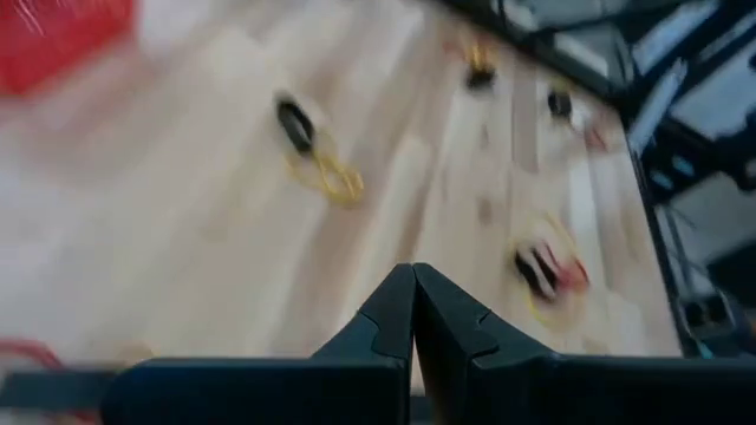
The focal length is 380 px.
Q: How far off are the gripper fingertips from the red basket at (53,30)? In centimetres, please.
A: Around 31.2 centimetres, I'd say.
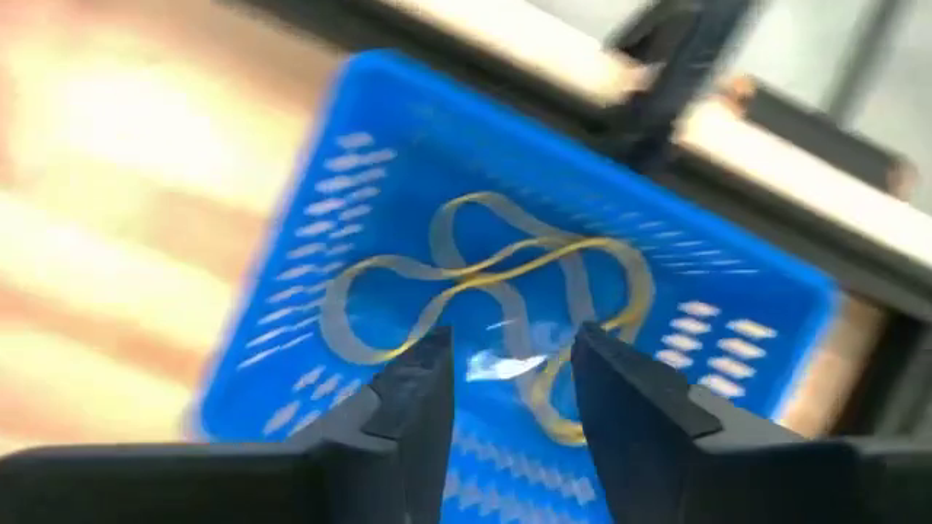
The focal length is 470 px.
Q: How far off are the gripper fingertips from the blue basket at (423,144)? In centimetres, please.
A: Around 8.7 centimetres, I'd say.
